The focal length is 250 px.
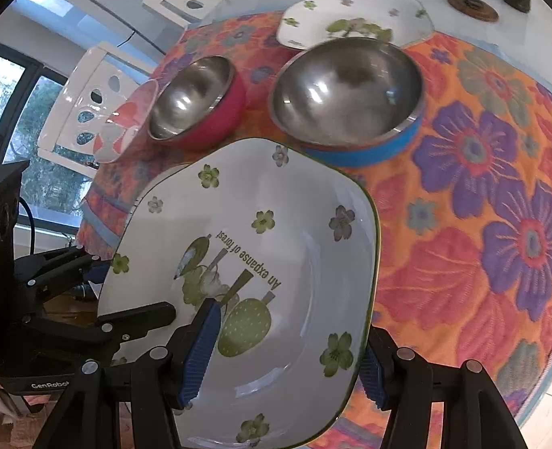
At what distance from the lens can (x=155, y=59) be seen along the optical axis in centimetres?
88.9

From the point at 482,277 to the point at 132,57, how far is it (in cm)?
92.0

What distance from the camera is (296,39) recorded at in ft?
0.884

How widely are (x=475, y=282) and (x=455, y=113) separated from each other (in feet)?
0.547

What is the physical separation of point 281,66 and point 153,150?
246 millimetres

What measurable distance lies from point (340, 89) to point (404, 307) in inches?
8.32

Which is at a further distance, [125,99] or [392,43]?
[125,99]

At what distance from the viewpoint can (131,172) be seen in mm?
396

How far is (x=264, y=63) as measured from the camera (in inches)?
12.13

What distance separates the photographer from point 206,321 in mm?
94

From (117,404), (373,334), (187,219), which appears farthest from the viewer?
(187,219)

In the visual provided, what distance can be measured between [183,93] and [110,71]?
48.8 centimetres

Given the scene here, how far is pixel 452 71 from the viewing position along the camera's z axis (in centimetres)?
19.2

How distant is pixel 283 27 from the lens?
0.891 feet

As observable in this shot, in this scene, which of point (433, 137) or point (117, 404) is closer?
point (117, 404)

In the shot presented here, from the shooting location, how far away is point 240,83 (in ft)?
0.813

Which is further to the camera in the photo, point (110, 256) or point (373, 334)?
point (110, 256)

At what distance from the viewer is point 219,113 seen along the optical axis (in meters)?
0.242

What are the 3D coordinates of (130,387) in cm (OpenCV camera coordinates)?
(-4.7, 5.1, 5.7)

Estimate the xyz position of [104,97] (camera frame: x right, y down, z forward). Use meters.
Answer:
(-0.513, -0.395, 0.550)

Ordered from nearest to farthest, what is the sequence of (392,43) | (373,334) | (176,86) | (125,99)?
(373,334) → (392,43) → (176,86) → (125,99)

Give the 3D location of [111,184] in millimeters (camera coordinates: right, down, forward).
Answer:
(-335, -87, 427)

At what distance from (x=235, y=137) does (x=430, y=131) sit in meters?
0.224
